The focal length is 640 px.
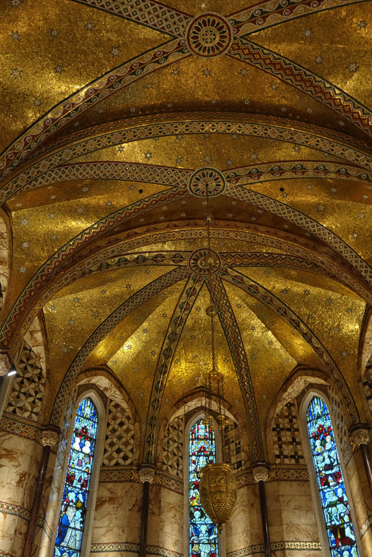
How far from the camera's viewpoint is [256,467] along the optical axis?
13.4 m

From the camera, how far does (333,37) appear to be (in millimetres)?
8817

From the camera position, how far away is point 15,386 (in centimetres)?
1223

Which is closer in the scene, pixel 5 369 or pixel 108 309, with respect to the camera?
pixel 5 369

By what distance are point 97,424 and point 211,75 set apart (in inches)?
319

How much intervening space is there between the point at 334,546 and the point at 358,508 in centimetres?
95

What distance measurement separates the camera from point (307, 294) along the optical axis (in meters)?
13.5

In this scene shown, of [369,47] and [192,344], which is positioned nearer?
[369,47]

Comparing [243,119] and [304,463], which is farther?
[304,463]

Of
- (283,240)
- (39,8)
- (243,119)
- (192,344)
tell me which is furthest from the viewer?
(192,344)

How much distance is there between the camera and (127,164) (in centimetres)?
1069

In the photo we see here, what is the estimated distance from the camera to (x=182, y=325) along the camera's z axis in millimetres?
14540

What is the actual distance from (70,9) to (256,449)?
31.0ft

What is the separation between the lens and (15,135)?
927 centimetres

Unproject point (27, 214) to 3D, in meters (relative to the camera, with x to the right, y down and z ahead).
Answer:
(-2.79, -1.13, 11.29)

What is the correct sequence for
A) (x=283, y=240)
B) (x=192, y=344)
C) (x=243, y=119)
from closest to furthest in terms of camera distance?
(x=243, y=119), (x=283, y=240), (x=192, y=344)

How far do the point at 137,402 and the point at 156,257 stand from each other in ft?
11.5

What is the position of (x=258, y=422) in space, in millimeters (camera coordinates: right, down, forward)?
(1617, 3206, 14134)

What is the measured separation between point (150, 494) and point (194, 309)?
4123 millimetres

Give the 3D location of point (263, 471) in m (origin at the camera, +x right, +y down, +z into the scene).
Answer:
(1.63, 4.05, 13.30)

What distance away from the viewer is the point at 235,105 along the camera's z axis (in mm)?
10047

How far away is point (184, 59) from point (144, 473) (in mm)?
8281

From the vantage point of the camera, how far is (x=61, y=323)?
13392mm
